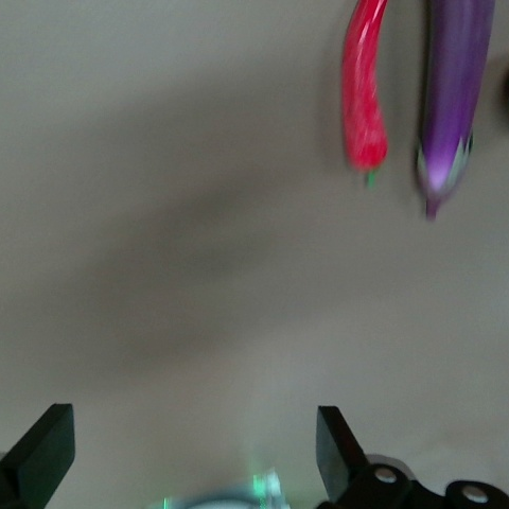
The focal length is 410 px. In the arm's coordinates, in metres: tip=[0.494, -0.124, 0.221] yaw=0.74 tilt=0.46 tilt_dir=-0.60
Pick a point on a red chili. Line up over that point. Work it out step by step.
Red chili: at (362, 113)
Spot straight below the gripper: (180, 201)
Gap right in the image ~ 0.145 m
Gap up in the image ~ 0.070 m
Image right, in the arm's axes = (cos(yaw), sin(yaw)) = (cos(0.74), sin(0.74)) = (0.738, 0.674)
Image up, in the arm's axes = (-sin(yaw), cos(yaw)) = (-0.674, 0.738)
Move = gap right * image right + gap up * image up = 0.145 * (0.738, 0.674) + 0.070 * (-0.674, 0.738) = (0.060, 0.149) m
New position = tip + move = (0.494, -0.124) + (0.060, 0.149) = (0.554, 0.025) m
Length of the move = sqrt(0.060**2 + 0.149**2) = 0.161 m
Lined up already (within 0.02 m)? 0.161 >= 0.02, so no
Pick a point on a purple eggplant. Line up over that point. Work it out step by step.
Purple eggplant: at (460, 23)
Spot straight below the gripper: (180, 201)
Gap right in the image ~ 0.205 m
Gap up in the image ~ 0.131 m
Image right, in the arm's axes = (cos(yaw), sin(yaw)) = (cos(0.74), sin(0.74)) = (0.738, 0.674)
Image up, in the arm's axes = (-sin(yaw), cos(yaw)) = (-0.674, 0.738)
Move = gap right * image right + gap up * image up = 0.205 * (0.738, 0.674) + 0.131 * (-0.674, 0.738) = (0.063, 0.235) m
New position = tip + move = (0.494, -0.124) + (0.063, 0.235) = (0.557, 0.111) m
Length of the move = sqrt(0.063**2 + 0.235**2) = 0.243 m
Lined up already (within 0.02 m)? 0.243 >= 0.02, so no
